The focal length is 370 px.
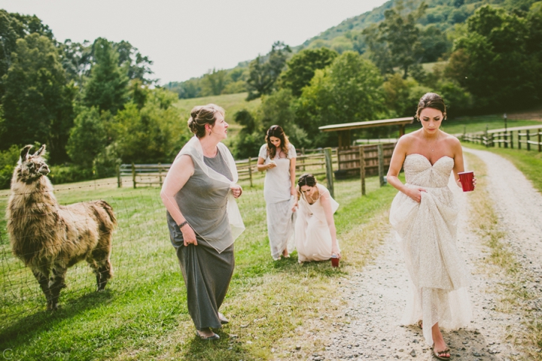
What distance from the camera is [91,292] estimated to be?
5559 millimetres

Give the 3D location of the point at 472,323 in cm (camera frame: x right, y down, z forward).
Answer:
(198, 141, 361)

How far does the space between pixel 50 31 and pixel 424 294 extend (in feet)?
233

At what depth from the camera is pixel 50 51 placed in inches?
1889

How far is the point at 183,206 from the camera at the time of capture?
3.49m

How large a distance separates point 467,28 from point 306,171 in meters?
58.0

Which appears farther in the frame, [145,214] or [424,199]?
[145,214]

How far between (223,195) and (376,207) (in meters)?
7.33

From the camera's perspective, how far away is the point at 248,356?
333 cm

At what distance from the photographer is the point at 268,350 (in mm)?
3420

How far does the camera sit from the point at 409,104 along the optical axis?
56.5m

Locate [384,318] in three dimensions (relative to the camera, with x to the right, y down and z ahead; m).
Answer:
(1.20, 1.47, 3.90)

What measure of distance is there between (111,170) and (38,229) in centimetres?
3560

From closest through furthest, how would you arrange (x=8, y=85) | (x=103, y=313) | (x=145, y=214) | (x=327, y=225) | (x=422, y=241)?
1. (x=422, y=241)
2. (x=103, y=313)
3. (x=327, y=225)
4. (x=145, y=214)
5. (x=8, y=85)

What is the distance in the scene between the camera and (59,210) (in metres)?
5.18

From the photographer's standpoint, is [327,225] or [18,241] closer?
[18,241]

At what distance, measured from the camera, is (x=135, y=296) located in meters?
5.13

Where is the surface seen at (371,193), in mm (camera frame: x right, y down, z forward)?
(3488, 457, 12734)

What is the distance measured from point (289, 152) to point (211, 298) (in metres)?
3.24

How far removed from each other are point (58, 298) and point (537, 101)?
68.1 meters

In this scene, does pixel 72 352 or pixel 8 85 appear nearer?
pixel 72 352

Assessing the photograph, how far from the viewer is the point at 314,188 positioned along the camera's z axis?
5539 millimetres

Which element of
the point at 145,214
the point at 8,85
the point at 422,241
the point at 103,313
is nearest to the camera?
the point at 422,241
